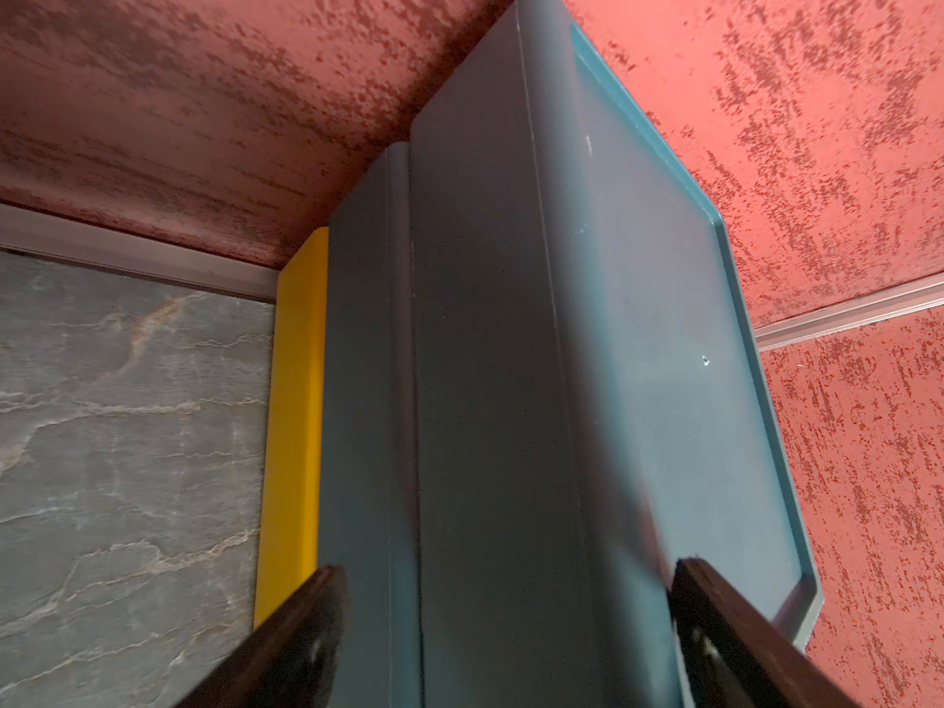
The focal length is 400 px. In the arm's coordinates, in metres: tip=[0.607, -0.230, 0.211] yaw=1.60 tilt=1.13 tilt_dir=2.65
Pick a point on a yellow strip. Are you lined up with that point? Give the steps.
Yellow strip: at (290, 499)
Going straight down, the gripper lands at: (510, 581)
Gap right in the image ≈ -0.004 m
Gap up in the image ≈ 0.028 m
Image right, in the arm's axes = (cos(yaw), sin(yaw)) = (cos(1.60), sin(1.60)) = (-0.029, 1.000)
Image up, in the arm's axes = (-sin(yaw), cos(yaw)) = (-1.000, -0.029)
Move = gap right * image right + gap up * image up = -0.004 * (-0.029, 1.000) + 0.028 * (-1.000, -0.029) = (-0.028, -0.005) m
Goal = tip + move = (0.607, -0.230) + (-0.028, -0.005) = (0.579, -0.235) m
Distance to move = sqrt((-0.028)^2 + (-0.005)^2) = 0.028 m
Lined up (within 0.02 m)? 0.028 >= 0.02, so no
